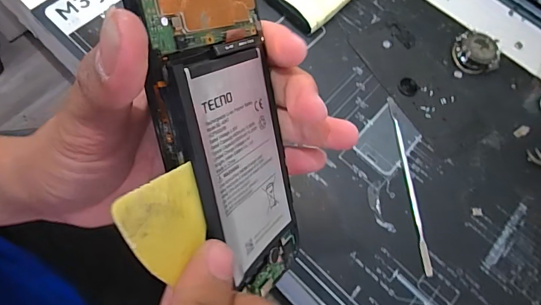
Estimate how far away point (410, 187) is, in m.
0.35
